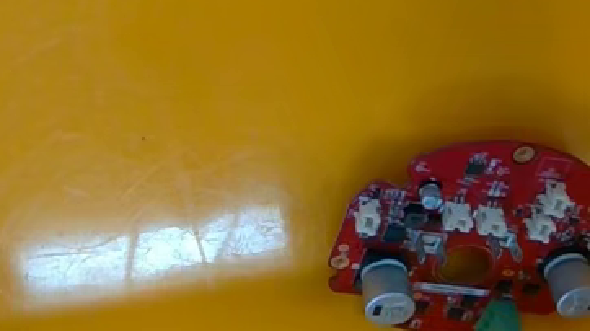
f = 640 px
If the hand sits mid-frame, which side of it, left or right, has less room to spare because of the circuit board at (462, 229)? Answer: right
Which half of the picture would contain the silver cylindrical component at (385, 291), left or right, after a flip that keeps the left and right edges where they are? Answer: right
